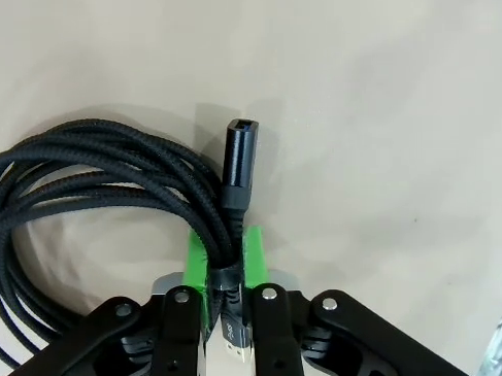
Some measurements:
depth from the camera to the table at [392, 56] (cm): 15
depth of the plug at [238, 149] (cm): 13
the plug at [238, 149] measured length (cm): 4
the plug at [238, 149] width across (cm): 1
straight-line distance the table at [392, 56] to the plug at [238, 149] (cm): 8
